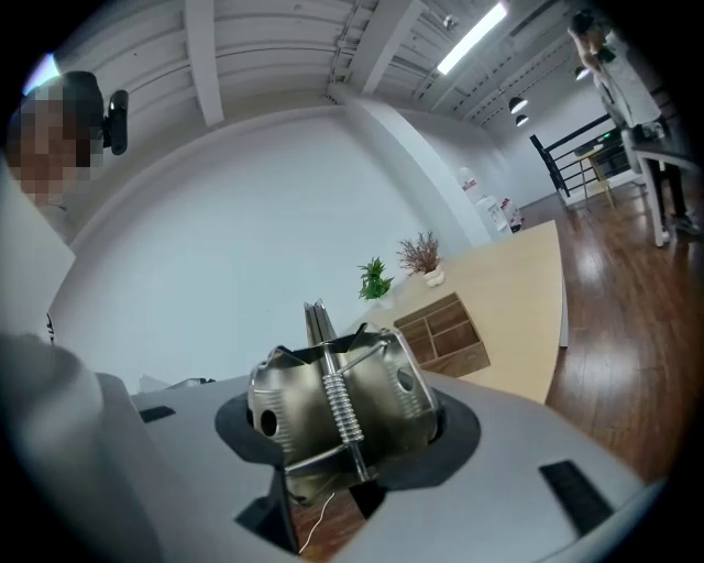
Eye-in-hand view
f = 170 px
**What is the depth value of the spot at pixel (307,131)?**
About 121.1 cm

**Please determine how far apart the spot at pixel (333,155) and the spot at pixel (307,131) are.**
About 39.1 cm

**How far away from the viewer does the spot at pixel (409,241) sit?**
About 136.3 cm

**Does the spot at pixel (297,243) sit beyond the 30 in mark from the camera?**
Yes

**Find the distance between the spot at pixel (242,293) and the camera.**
About 89.9 cm

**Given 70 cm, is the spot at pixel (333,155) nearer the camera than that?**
No

